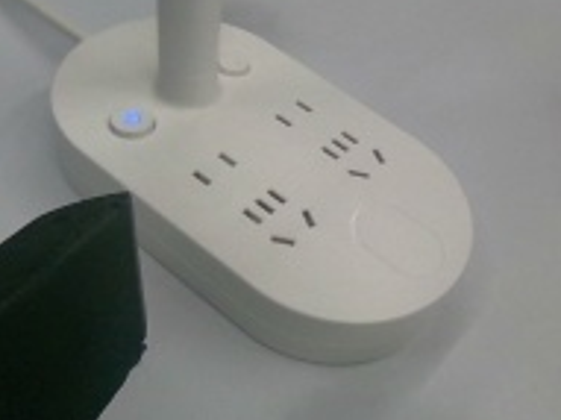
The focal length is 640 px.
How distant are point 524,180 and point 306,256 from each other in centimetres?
13.9

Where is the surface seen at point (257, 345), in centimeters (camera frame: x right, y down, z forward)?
(-0.7, 4.6, 22.8)

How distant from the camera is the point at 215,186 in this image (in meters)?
0.23

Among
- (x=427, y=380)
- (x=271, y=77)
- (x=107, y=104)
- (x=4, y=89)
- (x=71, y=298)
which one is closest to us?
(x=71, y=298)

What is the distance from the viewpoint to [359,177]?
24.2cm

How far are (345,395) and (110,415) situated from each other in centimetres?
7.4

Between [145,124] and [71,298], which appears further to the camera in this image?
[145,124]

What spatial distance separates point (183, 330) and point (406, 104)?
16.4cm

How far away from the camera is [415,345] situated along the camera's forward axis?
0.767ft

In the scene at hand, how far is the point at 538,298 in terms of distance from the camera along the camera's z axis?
253mm

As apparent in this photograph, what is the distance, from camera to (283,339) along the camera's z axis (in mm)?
217

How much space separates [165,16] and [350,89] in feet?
0.40

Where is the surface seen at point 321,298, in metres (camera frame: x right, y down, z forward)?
(0.014, 0.028, 0.206)

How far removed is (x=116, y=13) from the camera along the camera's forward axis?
13.24 inches

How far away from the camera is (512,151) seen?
30.8 centimetres

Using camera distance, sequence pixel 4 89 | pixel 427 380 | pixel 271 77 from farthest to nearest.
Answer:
1. pixel 4 89
2. pixel 271 77
3. pixel 427 380

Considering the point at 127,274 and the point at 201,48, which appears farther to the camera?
the point at 201,48

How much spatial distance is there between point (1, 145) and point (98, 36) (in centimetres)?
5.8

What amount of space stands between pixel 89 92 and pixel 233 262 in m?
0.09

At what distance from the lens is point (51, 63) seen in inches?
12.03

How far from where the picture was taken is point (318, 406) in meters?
0.22

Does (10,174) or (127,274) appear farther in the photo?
(10,174)

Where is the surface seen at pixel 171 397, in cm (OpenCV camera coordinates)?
(-3.3, 5.9, 21.4)
